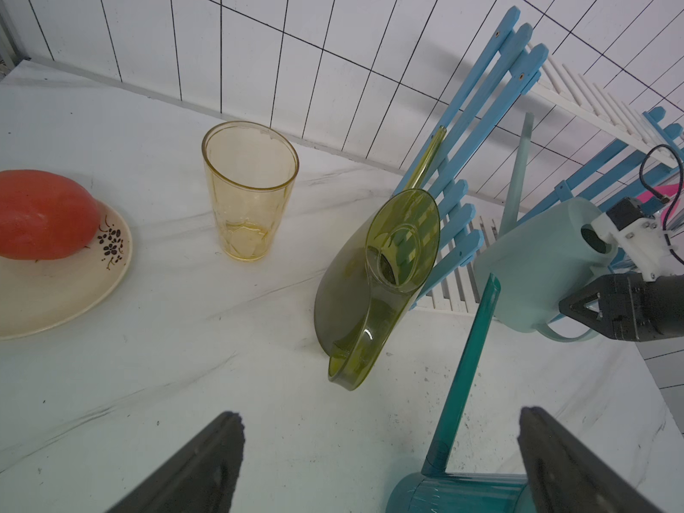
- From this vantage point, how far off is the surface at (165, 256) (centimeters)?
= 34.1
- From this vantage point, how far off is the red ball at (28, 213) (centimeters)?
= 26.0
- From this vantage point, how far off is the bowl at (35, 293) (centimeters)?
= 28.6
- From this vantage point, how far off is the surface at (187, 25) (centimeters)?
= 40.4
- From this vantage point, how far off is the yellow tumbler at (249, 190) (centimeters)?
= 25.6
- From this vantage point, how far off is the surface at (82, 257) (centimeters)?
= 31.0
